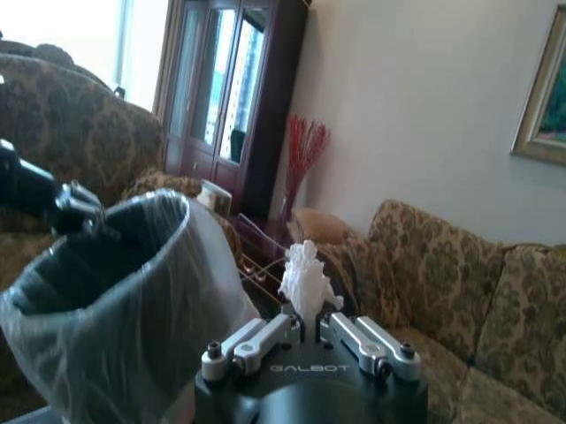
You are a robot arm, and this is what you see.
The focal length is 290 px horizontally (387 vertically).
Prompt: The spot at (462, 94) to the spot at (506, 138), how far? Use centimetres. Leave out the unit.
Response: 35

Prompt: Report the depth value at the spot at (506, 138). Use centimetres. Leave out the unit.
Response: 181

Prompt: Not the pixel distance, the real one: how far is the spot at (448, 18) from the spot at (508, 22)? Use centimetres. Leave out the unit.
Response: 36

